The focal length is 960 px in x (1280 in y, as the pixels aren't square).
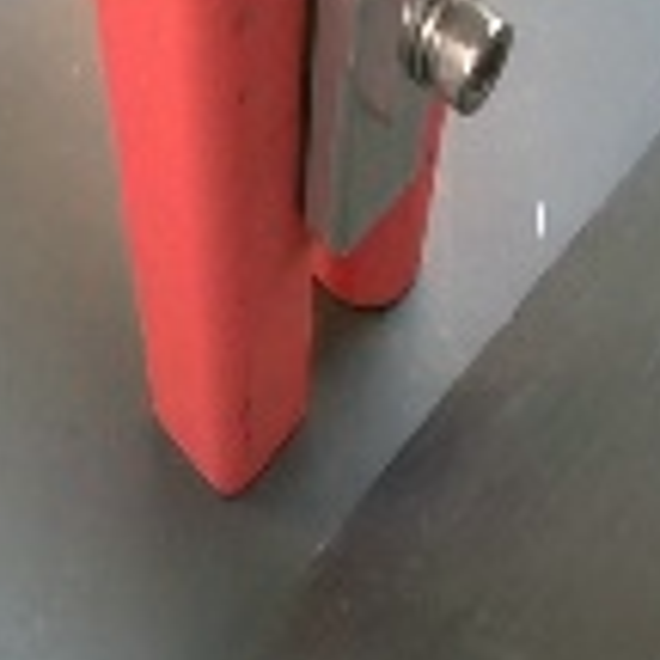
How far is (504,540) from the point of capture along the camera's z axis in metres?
0.14

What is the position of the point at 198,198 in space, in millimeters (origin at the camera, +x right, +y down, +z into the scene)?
(-18, -14, 132)

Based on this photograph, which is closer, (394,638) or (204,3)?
(204,3)

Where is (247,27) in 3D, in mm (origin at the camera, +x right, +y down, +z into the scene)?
(-10, -28, 116)

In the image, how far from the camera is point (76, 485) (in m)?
0.18

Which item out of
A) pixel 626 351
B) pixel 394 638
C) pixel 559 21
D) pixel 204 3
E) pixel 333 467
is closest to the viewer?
pixel 204 3

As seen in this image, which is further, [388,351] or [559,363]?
[388,351]

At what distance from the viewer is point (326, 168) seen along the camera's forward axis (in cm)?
13.5

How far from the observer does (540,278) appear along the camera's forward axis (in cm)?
19.3

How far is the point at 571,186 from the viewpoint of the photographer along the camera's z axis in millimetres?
215

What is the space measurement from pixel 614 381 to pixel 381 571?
0.142 feet

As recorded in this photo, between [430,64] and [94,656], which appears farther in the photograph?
[94,656]

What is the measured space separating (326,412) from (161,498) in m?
0.03

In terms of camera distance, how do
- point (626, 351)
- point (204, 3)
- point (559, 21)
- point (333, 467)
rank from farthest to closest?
point (559, 21) → point (333, 467) → point (626, 351) → point (204, 3)

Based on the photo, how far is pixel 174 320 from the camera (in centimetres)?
15.7

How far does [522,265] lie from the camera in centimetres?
20.5

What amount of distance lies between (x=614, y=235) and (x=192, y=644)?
9.9cm

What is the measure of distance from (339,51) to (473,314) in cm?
8.6

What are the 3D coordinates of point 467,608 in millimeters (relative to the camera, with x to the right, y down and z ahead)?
(19, 29, 137)

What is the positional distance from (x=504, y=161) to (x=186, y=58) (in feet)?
0.37

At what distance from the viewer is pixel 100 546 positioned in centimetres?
17.2

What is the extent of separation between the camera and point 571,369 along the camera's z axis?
165 mm

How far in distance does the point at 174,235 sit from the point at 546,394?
0.217ft
